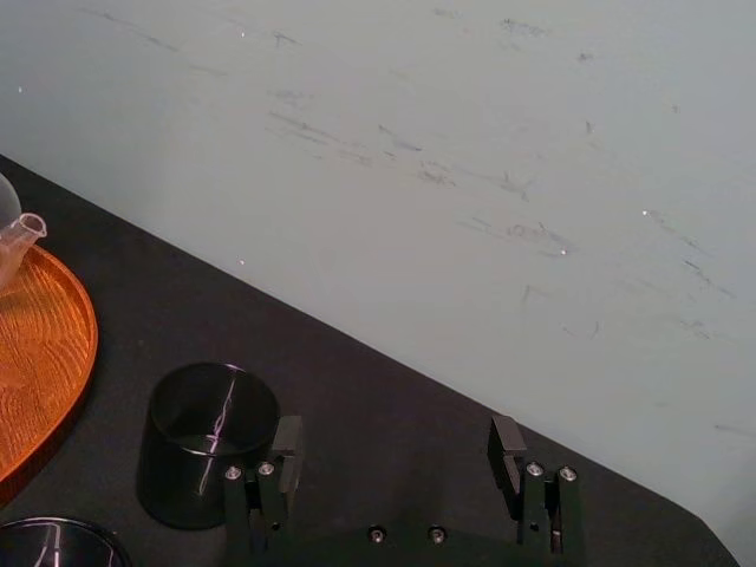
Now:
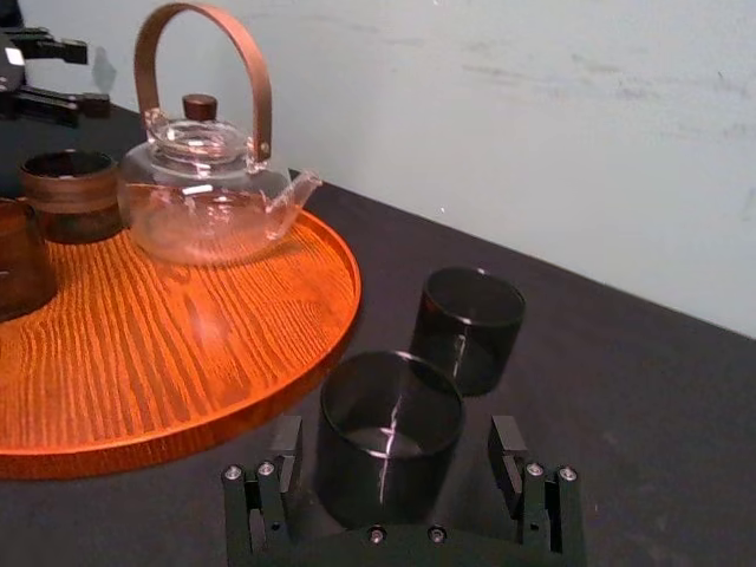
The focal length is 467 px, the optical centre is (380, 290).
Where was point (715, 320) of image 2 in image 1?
[496, 405]
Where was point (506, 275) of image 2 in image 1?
[295, 350]
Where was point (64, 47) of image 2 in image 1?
out of view
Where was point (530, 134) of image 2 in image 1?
[335, 198]
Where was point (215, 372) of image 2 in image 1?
out of view
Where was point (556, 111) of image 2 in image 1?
[362, 180]
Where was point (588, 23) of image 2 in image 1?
[395, 97]
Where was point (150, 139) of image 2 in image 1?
out of view
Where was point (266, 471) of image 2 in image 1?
on the gripper
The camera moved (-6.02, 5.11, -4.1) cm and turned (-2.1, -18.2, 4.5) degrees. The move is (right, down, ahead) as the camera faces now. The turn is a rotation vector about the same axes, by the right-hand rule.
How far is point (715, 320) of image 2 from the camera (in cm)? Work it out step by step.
Match in image 1: (496, 405)
Lens distortion: small
Corrected for the turn = (496, 405) rotated by (2.1, 18.2, -4.5) degrees = (681, 385)
Shift in y = 385 − 320 = 65 px
Pixels from centre = 385 − 290 = 95 px
Depth = (focal length × move down − pixels from centre × move ahead) ÷ shift = (467 × 5.11 − 95 × (-4.1)) ÷ 65 = (2386.37 − (-389.5)) ÷ 65 = 2775.87 ÷ 65 = 42.7 cm
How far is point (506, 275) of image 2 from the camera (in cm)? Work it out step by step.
Match in image 1: (295, 350)
Lens distortion: small
Corrected for the turn = (295, 350) rotated by (2.1, 18.2, -4.5) degrees = (449, 333)
Shift in y = 333 − 275 = 58 px
Pixels from centre = 333 − 290 = 43 px
Depth = (focal length × move down − pixels from centre × move ahead) ÷ shift = (467 × 5.11 − 43 × (-4.1)) ÷ 58 = (2386.37 − (-176.3)) ÷ 58 = 2562.67 ÷ 58 = 44.2 cm
